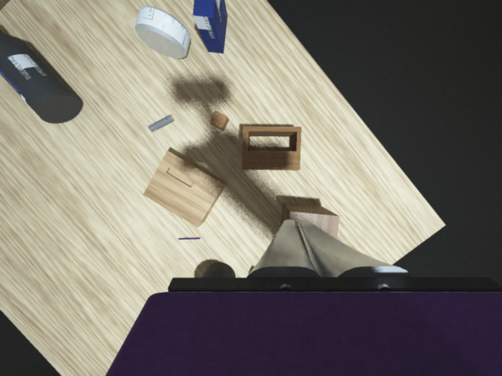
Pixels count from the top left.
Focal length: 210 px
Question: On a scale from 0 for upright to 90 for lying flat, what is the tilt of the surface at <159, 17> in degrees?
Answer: 75°

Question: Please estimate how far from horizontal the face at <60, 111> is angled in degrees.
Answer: 90°

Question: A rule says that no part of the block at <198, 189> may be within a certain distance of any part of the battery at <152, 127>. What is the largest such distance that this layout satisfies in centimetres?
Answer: 5.6cm

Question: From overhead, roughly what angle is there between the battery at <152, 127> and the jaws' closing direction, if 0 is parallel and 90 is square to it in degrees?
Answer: 26°

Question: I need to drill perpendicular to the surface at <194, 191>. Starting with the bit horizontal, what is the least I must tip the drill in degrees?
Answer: 90°

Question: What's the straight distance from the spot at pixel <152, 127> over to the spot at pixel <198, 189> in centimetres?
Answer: 15.6cm

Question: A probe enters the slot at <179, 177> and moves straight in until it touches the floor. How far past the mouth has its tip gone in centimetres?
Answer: 0.8cm

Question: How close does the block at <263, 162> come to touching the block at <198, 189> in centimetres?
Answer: 4.3cm

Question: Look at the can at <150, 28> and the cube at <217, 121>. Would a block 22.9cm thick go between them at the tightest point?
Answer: no

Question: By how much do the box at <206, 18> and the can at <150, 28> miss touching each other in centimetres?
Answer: 2.3cm

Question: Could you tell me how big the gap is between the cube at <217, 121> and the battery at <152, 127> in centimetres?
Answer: 7.5cm

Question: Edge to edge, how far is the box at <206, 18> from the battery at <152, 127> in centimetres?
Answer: 14.0cm

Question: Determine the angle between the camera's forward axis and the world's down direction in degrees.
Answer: 5°

